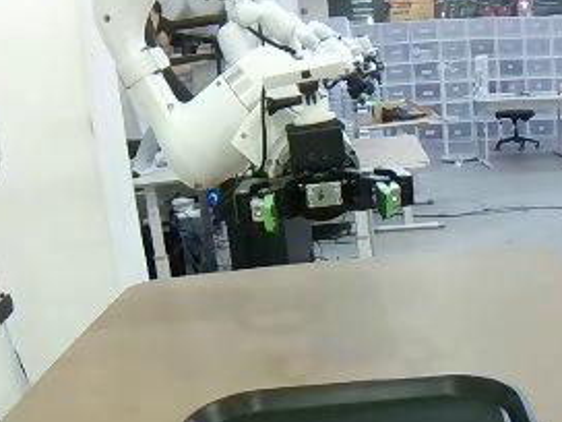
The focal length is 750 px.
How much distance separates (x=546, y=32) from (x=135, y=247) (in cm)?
476.6

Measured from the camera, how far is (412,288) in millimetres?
826

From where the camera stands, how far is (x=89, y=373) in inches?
28.52

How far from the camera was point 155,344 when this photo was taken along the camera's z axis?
77.4cm

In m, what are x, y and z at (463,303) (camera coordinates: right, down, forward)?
(0.185, 0.091, 0.745)

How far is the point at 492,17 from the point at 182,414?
5.849 meters

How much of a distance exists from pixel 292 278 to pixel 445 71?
5.333 m

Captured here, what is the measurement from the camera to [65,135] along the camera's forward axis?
1972 mm

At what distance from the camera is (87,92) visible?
6.387 ft

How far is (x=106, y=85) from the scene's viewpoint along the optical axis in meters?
2.055

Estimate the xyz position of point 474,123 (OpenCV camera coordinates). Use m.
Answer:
(1.571, -0.751, 6.060)

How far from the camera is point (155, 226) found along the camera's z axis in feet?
10.620

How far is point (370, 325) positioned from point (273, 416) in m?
0.204

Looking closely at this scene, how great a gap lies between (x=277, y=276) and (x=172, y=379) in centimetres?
32.8

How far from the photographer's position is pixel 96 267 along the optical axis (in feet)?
6.705

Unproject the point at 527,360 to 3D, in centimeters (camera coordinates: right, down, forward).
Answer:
(20.1, 12.0, 58.3)

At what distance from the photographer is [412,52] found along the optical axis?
5.978 m
